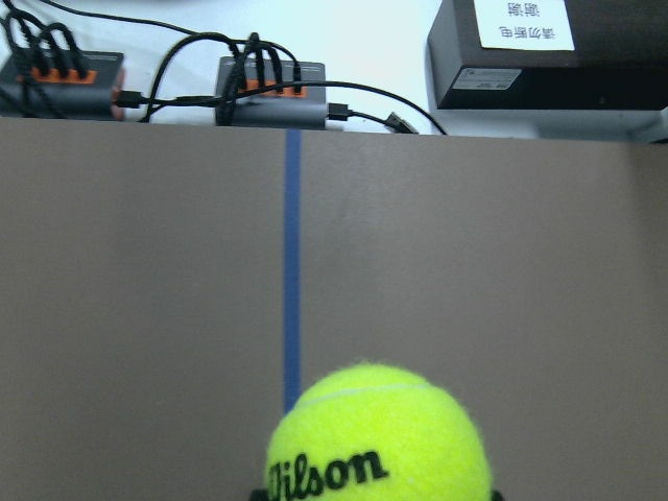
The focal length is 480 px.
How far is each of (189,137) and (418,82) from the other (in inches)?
8.87

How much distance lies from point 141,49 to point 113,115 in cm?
8.3

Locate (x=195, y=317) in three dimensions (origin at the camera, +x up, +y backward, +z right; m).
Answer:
(-0.042, -0.293, -0.084)

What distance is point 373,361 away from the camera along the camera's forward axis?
0.968 ft

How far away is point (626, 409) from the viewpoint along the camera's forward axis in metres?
0.298

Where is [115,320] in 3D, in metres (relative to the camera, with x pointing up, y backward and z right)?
(-0.043, -0.289, -0.131)

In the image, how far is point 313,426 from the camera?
0.447 ft

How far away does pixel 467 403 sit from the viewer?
0.294 m

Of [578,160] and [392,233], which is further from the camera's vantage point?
[578,160]

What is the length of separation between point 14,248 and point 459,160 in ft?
0.949

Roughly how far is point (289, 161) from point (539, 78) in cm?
23.2

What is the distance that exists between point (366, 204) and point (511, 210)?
3.86 inches

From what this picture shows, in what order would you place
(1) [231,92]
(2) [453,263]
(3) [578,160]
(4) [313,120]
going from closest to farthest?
1. (2) [453,263]
2. (3) [578,160]
3. (1) [231,92]
4. (4) [313,120]

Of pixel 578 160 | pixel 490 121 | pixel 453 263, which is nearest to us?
pixel 453 263

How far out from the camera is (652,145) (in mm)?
341

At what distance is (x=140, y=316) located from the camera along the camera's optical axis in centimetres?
29.0

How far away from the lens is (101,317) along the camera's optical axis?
0.288 metres

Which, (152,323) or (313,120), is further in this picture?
(313,120)

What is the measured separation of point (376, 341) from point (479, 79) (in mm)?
243

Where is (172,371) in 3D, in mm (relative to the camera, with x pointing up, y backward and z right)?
(-72, -285, -96)

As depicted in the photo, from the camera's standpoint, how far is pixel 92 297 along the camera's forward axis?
29.0 centimetres

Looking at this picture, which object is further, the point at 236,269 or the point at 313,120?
the point at 313,120

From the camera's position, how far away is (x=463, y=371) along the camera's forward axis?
11.72 inches
